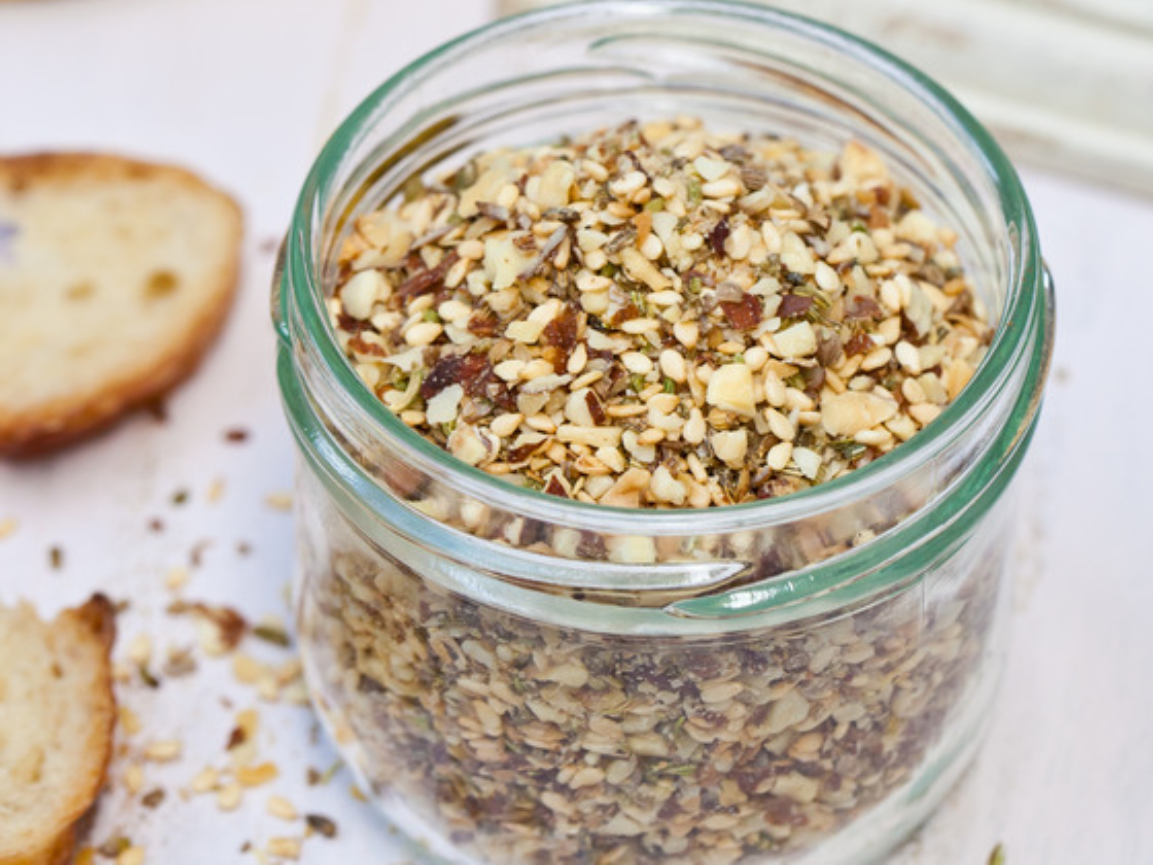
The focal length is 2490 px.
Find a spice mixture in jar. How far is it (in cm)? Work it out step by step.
Pixel: (649, 408)
Endpoints: (606, 859), (686, 118)
Apparent size = sqrt((686 - 606)**2 + (859 - 118)**2) = 745 px
True size ~ 7.0 cm
Depth = focal length * true size / apparent size = 2490 * 7.0 / 745 = 23.4 cm
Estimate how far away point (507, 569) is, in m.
0.218
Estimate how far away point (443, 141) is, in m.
0.263
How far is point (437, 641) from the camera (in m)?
0.229
